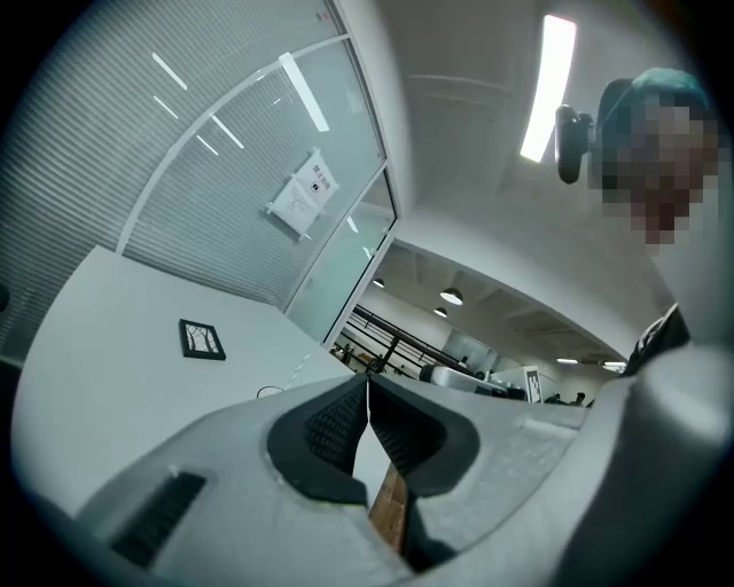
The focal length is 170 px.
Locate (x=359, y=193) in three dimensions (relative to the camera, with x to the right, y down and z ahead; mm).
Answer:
(-74, -864, 1411)

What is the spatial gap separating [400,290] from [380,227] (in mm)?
2990

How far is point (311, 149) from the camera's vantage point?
33.37 inches

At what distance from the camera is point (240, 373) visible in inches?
14.69

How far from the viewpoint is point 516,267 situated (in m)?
1.86

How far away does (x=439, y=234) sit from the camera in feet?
7.57

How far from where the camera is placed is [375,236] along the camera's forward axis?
2175 mm

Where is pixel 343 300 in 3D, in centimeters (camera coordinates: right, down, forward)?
(-31.6, 13.7, 221.1)

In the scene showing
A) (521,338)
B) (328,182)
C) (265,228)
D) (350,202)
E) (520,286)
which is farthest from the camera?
(521,338)

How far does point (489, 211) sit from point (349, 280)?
234.0cm

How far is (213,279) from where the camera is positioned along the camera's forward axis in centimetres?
74.3

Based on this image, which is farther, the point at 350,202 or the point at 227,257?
the point at 350,202

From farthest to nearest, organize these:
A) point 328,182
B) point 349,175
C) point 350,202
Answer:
point 350,202
point 349,175
point 328,182

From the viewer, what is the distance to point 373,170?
140.3cm

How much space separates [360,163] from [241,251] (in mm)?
1129

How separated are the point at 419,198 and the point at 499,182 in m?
1.29

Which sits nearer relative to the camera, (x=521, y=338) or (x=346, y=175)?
(x=346, y=175)

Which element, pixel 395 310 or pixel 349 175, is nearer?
pixel 349 175

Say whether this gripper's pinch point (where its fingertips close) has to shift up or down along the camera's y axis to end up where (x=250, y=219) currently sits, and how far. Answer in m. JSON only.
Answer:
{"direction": "up", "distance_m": 0.436}

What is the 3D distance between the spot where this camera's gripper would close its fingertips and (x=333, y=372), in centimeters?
69.1

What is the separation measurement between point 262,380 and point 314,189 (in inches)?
43.34

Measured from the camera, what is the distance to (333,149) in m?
0.96

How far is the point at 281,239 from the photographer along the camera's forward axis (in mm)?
1018

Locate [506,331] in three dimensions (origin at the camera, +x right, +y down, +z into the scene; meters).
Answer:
(4.195, 1.264, 4.342)

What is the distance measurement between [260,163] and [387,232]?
6.125 ft

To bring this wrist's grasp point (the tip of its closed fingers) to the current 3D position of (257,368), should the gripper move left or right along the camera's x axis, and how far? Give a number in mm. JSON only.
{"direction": "left", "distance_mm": 336}

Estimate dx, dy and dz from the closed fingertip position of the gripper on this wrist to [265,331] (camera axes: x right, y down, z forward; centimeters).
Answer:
(-46.3, 13.2, 58.2)
